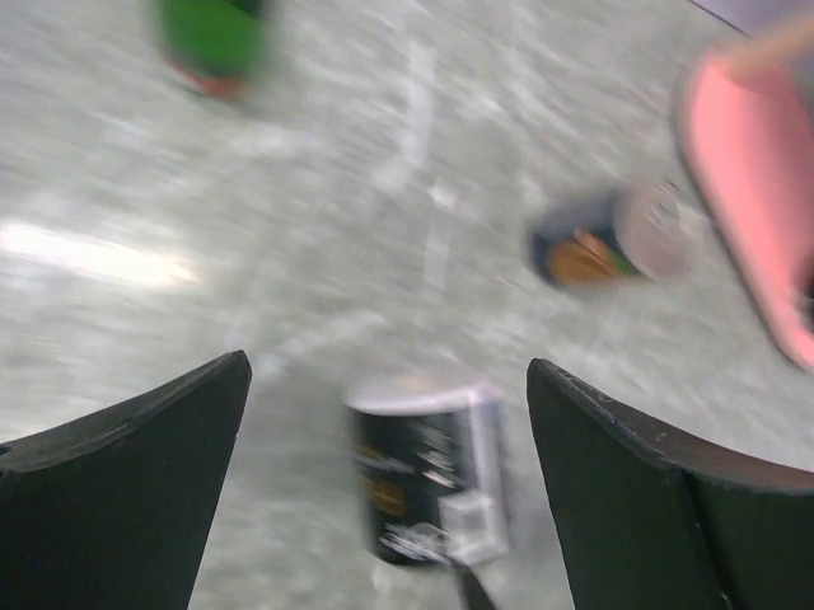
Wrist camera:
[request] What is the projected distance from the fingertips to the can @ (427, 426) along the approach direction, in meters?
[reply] Roughly 0.047 meters ahead of the tips.
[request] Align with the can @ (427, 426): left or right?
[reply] Right.
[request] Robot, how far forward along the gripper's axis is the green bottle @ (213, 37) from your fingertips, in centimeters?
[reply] The green bottle @ (213, 37) is 19.7 centimeters ahead.
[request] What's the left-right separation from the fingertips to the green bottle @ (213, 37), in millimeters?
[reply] From here, 100 millimeters left.
